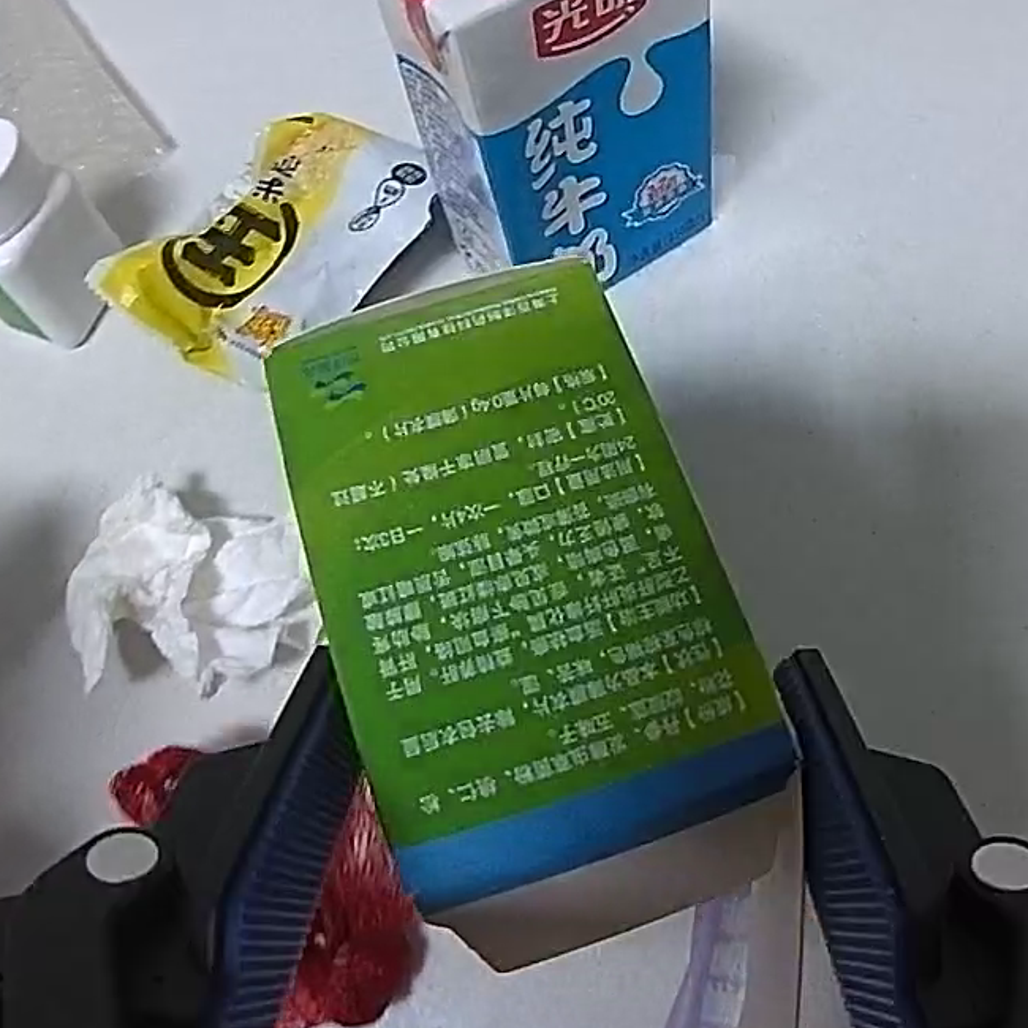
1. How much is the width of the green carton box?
approx. 46mm
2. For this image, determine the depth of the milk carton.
approx. 207mm
